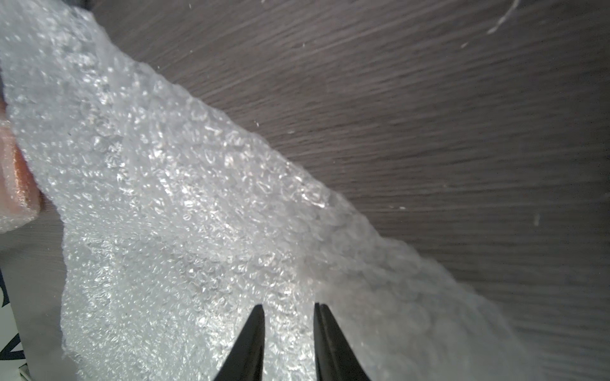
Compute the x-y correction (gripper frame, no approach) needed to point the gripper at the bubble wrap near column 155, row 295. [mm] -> left 123 / down 69
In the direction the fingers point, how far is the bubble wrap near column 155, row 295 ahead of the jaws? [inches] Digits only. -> 2.5
